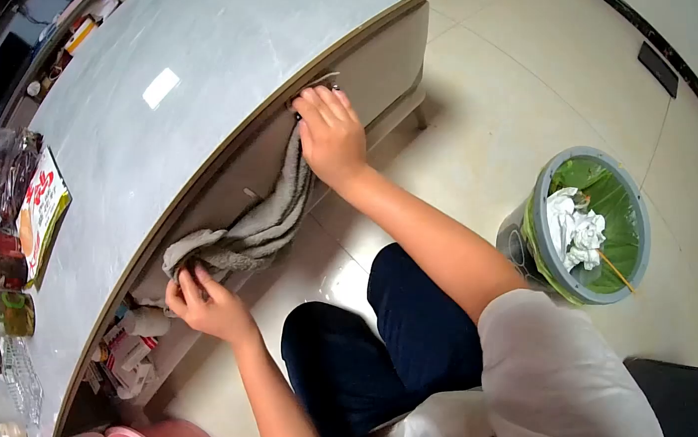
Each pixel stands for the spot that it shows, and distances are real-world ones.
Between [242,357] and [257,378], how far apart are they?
0.031 metres

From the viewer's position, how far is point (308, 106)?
31.1 cm

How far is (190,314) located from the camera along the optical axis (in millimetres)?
297

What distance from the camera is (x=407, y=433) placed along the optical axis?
23.6 centimetres

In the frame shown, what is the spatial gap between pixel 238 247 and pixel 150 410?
2.255 ft

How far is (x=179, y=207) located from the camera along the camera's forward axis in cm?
29.8

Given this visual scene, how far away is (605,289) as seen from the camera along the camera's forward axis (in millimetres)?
373

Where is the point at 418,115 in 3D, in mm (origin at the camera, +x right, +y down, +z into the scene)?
(181, -274, 759)

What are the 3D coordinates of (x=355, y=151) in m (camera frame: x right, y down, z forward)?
(0.007, -0.075, 0.338)

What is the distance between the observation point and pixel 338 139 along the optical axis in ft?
1.051

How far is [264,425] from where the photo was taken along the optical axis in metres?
0.299

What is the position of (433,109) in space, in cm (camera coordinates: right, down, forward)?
(21.9, -29.1, 75.1)

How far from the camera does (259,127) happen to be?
0.320m

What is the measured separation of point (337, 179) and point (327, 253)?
37.5 centimetres

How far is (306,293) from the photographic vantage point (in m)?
0.668
